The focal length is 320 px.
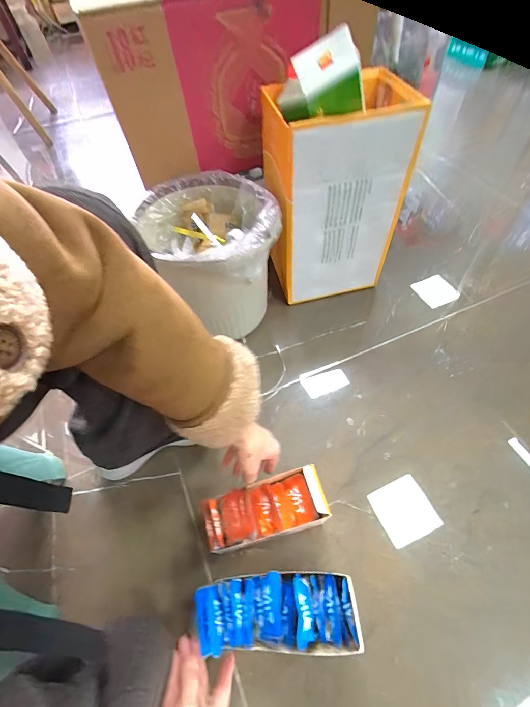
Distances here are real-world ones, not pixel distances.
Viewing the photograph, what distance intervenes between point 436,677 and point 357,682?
0.106m

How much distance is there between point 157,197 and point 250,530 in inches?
24.73

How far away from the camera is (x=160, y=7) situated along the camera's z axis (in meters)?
0.489

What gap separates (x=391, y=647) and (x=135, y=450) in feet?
1.548

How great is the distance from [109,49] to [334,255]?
532 millimetres

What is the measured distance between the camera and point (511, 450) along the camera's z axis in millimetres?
571

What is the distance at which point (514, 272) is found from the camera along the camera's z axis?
49.47 inches

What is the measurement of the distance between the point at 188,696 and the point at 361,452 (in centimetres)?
41.4

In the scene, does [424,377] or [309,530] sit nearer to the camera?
[309,530]

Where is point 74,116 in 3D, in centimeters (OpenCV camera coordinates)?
(-85.1, -105.8, 142.2)

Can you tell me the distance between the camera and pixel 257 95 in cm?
61.5

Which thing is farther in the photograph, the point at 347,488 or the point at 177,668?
the point at 347,488

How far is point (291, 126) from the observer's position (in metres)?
0.493

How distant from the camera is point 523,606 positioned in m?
0.460

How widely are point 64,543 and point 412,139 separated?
0.884 m

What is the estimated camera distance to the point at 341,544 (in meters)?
0.519

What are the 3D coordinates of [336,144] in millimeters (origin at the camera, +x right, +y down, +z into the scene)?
(113, -330, 504)

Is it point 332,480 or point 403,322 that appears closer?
point 332,480

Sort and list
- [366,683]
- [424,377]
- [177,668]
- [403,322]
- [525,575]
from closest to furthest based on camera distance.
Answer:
[177,668] → [366,683] → [525,575] → [424,377] → [403,322]

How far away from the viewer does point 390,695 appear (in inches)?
16.72

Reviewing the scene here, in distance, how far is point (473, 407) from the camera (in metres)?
0.626

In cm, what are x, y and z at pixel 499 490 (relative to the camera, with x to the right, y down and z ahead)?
(40.1, 23.4, 54.6)

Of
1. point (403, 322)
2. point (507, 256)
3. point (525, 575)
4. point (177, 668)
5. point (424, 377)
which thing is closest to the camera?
point (177, 668)
